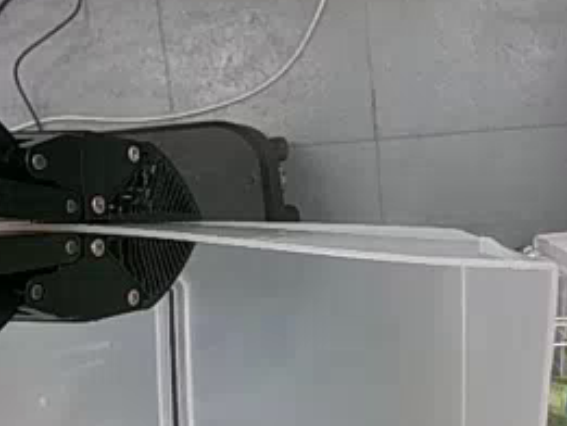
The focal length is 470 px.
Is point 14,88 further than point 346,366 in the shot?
Yes

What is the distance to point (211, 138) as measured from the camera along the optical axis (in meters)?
0.67

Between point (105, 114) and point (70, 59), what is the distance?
0.12 meters

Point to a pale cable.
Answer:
[294,59]

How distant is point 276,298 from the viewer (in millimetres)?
214

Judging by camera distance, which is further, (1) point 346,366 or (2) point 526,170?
(2) point 526,170

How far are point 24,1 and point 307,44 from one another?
56.7cm

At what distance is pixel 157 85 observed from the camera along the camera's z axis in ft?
3.25

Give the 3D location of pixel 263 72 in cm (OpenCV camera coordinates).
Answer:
(-3.5, -27.8, 95.4)

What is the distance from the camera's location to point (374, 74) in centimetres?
92.2

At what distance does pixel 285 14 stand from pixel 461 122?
406 mm

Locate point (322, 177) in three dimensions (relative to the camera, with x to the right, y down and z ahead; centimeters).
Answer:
(8.3, -7.3, 96.6)

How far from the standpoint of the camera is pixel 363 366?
21.1 centimetres

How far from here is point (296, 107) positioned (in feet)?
3.13

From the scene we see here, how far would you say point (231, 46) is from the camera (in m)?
0.96

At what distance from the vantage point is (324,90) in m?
0.94

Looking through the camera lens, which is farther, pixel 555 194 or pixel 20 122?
pixel 20 122

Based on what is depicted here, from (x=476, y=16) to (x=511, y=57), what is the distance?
104 millimetres
